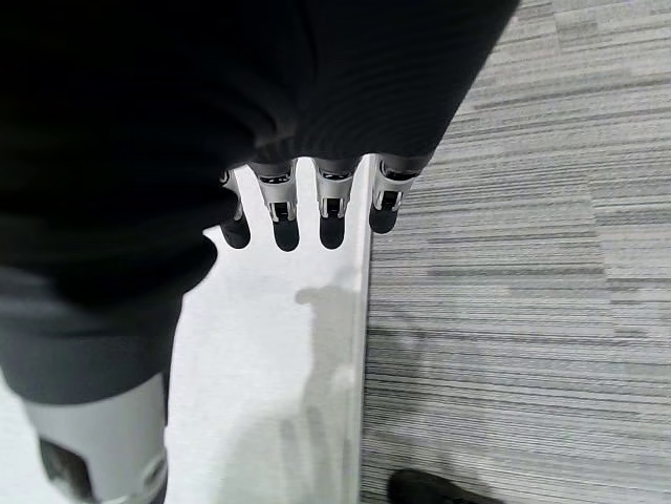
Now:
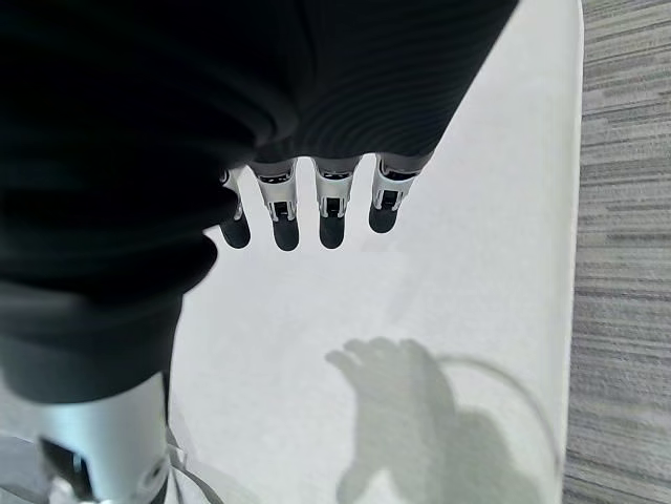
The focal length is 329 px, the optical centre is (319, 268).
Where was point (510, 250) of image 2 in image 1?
[249, 436]
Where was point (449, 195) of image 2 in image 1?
[196, 355]
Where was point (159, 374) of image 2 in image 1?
on the gripper
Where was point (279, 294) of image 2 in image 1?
[36, 478]
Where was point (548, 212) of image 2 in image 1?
[283, 386]
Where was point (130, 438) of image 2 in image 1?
on the gripper
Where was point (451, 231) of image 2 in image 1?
[198, 406]
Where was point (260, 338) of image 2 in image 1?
out of view
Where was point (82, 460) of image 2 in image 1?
on the gripper
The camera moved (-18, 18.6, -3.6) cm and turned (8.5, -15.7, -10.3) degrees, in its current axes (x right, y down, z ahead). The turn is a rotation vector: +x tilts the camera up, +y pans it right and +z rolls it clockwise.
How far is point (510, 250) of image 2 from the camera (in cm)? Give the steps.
Match in image 1: (249, 436)
Lens distortion: small
With the camera's turn undone = (249, 436) rotated by (-8.5, 15.7, 10.3) degrees = (303, 487)
Disparity in y = 487 - 250 = 237 px
Pixels from centre = 487 - 268 = 219 px
Depth = (focal length * move down - pixels from centre * move ahead) / disparity = (329 * 18.6 - 219 * (-3.6)) / 237 = (6119.4 - (-788.4)) / 237 = 6907.8 / 237 = 29.1 cm
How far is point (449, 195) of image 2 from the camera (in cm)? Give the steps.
Match in image 1: (196, 355)
Lens distortion: small
With the camera's turn undone = (196, 355) rotated by (-8.5, 15.7, 10.3) degrees = (271, 386)
Disparity in y = 386 - 195 = 191 px
Pixels from centre = 386 - 268 = 118 px
Depth = (focal length * move down - pixels from centre * move ahead) / disparity = (329 * 18.6 - 118 * (-3.6)) / 191 = (6119.4 - (-424.8)) / 191 = 6544.2 / 191 = 34.3 cm
